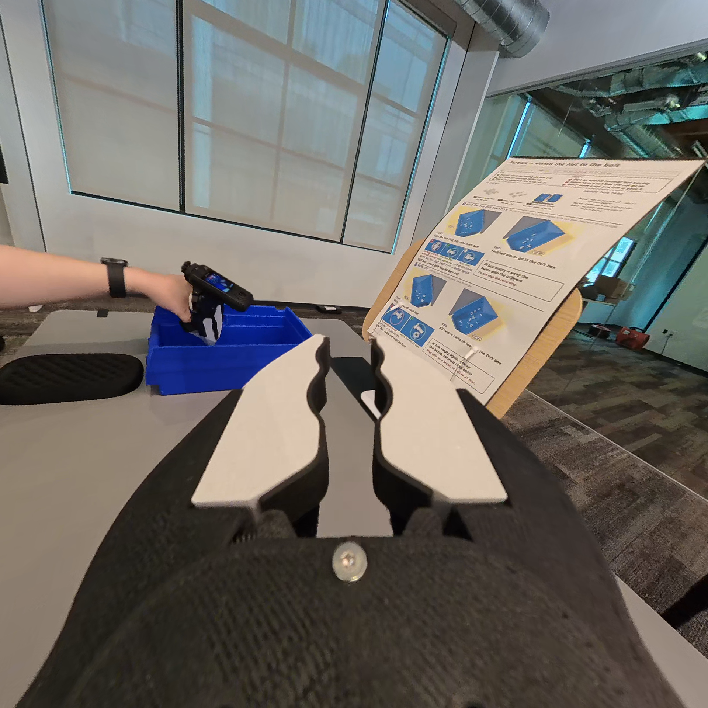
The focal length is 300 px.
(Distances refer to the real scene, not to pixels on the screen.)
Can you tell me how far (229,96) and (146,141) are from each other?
2.392ft

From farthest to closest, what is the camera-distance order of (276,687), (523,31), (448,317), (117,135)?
(523,31) → (117,135) → (448,317) → (276,687)

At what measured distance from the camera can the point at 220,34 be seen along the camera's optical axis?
2.16 meters

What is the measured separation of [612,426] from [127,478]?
3234 mm

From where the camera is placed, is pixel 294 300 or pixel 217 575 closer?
pixel 217 575

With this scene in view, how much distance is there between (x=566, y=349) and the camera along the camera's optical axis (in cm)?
448.6

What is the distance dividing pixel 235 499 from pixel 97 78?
10.426 feet

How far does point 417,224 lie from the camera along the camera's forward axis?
3572 millimetres

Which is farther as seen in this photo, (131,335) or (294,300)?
(294,300)

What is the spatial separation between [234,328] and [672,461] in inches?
121.41

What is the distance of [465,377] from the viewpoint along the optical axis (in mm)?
431

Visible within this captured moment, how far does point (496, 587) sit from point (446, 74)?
4151 millimetres

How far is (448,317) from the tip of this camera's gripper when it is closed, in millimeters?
378

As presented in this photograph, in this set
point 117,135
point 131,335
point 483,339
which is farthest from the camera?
point 117,135

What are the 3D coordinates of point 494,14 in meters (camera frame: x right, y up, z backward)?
(1.077, 2.598, -2.274)

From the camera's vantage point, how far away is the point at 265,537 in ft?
0.19

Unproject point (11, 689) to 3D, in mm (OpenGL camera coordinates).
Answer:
(-244, -240, -212)

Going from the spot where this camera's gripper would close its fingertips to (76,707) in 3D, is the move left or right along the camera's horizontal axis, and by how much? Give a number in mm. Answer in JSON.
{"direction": "left", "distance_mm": 33}

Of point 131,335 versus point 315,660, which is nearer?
point 315,660

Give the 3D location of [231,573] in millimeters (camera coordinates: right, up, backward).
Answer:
(-20, -36, -49)

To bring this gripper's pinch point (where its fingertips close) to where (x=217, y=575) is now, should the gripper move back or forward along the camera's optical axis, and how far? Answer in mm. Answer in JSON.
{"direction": "back", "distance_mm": 97}

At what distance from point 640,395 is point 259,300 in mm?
4363

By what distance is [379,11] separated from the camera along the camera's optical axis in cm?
253.7

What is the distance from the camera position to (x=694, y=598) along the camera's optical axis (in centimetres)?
59.4

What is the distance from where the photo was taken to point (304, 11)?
2.31 meters

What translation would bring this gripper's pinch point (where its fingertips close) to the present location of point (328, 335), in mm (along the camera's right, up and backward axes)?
(-78, 53, -784)

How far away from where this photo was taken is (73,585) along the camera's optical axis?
0.884ft
